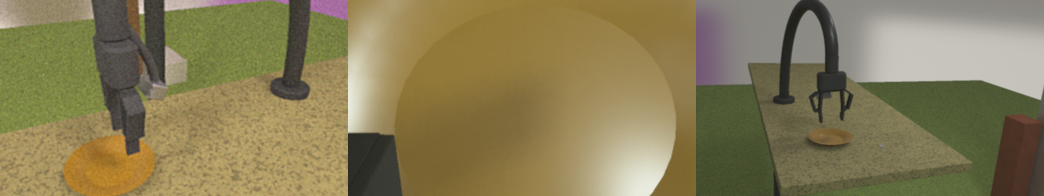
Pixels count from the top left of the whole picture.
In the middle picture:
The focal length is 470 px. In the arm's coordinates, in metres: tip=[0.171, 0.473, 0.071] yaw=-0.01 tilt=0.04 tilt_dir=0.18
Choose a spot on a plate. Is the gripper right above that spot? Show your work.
Plate: at (547, 93)
Where the gripper would land: (568, 57)
Error right in the image ≈ -0.006 m
Error up in the image ≈ -0.011 m
Image right, in the arm's axes = (cos(yaw), sin(yaw)) = (cos(-0.01), sin(-0.01)) = (1.000, -0.010)
Image up, in the arm's axes = (-sin(yaw), cos(yaw)) = (0.010, 1.000)
Move = error right × image right + error up × image up = -0.006 × (1.000, -0.010) + (-0.011) × (0.010, 1.000) = (-0.006, -0.011) m
New position = tip + move = (0.171, 0.473) + (-0.006, -0.011) = (0.165, 0.462) m
Length of the move = √((-0.006)² + (-0.011)²) = 0.013 m
Lined up (within 0.02 m)? 0.013 < 0.02, so yes
